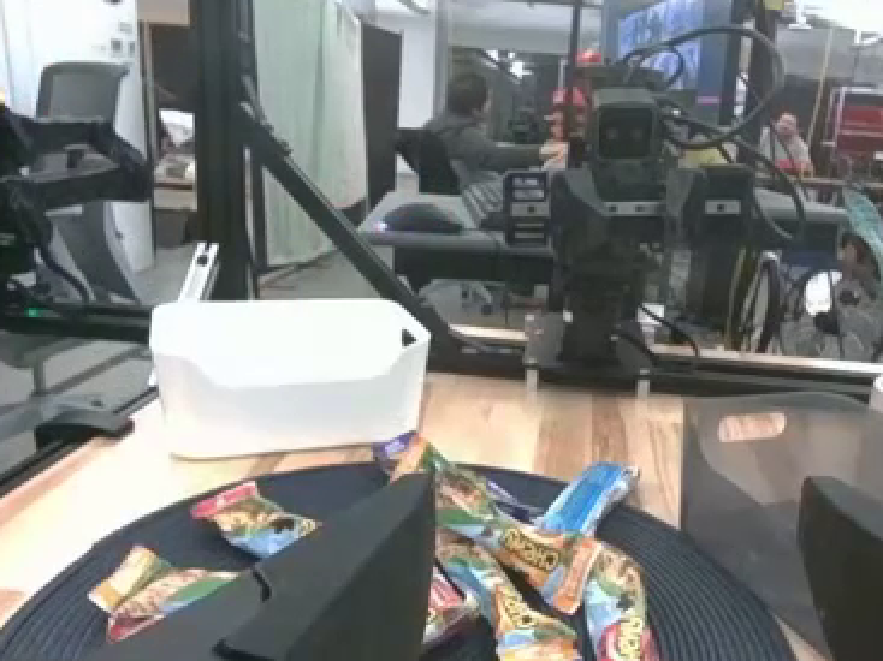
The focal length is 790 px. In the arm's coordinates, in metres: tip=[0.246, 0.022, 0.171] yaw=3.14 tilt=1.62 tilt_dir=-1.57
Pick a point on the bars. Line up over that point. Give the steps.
Bars: at (494, 597)
Where the gripper would land: below the picture
Offset right in the picture ≈ -0.014 m
Offset up in the picture ≈ 0.225 m
Picture right, in the arm's axes = (cos(yaw), sin(yaw)) = (cos(3.14), sin(3.14)) = (-1.000, 0.002)
Picture up, in the arm's axes = (-sin(yaw), cos(yaw)) = (-0.002, -1.000)
Move = offset right × picture right + offset up × picture up = -0.014 × (-1.000, 0.002) + 0.225 × (-0.002, -1.000) = (0.014, -0.225) m
Target = tip + move = (0.246, 0.022) + (0.014, -0.225) = (0.260, -0.203) m
Distance to move = √(0.014² + (-0.225)²) = 0.225 m
Lined up before the move (within 0.02 m)? 0.225 ≥ 0.02, so no
